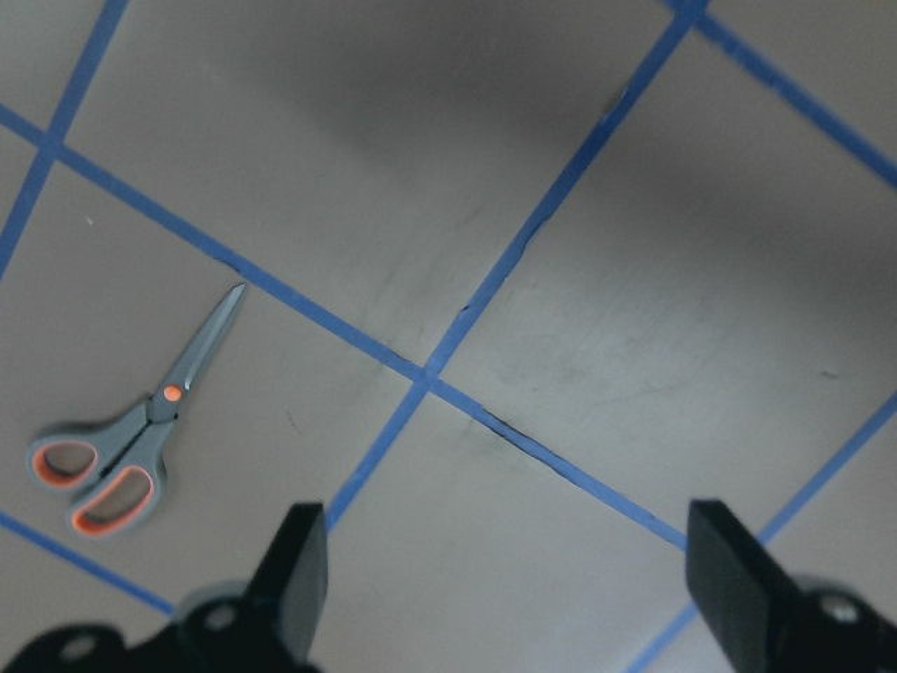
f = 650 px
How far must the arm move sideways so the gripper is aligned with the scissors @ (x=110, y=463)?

Left 21.9 cm

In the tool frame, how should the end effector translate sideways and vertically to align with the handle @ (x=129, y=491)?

Left 21.3 cm, then down 6.3 cm

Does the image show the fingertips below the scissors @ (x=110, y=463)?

Yes

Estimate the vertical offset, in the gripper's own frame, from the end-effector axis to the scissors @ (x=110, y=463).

Down 4.2 cm

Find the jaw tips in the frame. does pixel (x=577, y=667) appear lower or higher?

Lower

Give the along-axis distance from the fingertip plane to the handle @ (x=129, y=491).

About 23.6 cm

